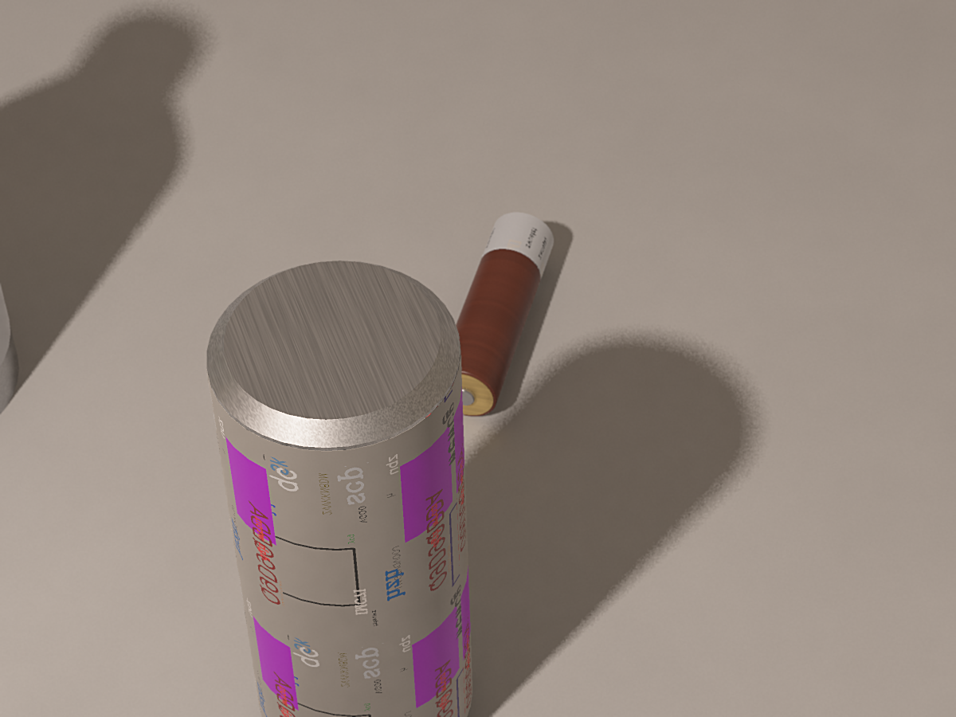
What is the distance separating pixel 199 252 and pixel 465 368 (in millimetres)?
105

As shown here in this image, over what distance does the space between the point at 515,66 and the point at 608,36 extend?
0.111ft

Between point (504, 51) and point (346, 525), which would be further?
point (504, 51)

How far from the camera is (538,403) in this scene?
638 millimetres

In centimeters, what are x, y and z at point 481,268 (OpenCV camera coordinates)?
(0.1, -2.6, 65.2)

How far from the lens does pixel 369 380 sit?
464 millimetres

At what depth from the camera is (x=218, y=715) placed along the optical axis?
57.0 centimetres

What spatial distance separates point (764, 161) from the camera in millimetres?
703

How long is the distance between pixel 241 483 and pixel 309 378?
0.031m

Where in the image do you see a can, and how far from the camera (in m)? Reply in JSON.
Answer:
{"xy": [346, 491], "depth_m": 0.468}

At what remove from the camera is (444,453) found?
0.479m

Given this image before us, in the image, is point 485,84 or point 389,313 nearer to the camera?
point 389,313

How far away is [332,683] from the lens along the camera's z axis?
0.519 m

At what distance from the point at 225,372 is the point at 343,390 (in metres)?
0.025

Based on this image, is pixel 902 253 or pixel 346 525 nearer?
pixel 346 525

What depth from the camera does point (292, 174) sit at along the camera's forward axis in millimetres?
703

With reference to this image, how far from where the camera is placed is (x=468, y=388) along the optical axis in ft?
2.053

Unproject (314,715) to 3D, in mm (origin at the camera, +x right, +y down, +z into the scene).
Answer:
(-38, 83, 532)
